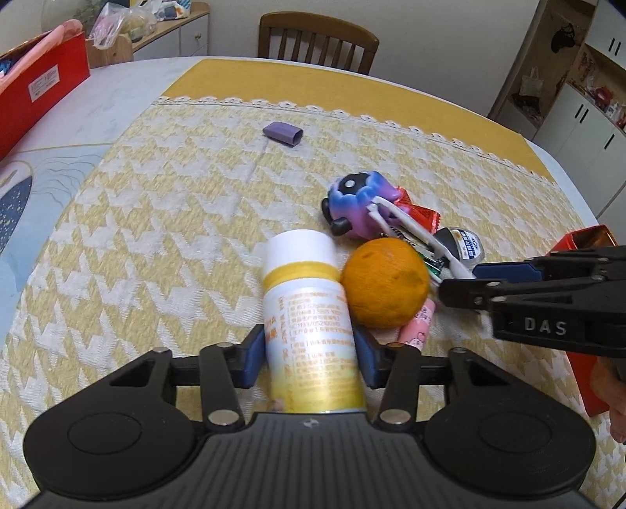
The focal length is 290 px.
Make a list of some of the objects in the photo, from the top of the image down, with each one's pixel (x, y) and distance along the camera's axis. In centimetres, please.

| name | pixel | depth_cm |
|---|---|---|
| wooden chair | [329, 27] | 78.2 |
| white cabinet | [193, 34] | 69.8 |
| white cabinet | [168, 45] | 55.8 |
| wooden chair | [121, 51] | 39.3 |
| purple eraser | [292, 135] | 26.7 |
| purple plush toy | [344, 208] | 19.3 |
| red snack packet | [429, 219] | 23.3 |
| orange fruit | [385, 282] | 14.8 |
| pink tube | [414, 333] | 16.8 |

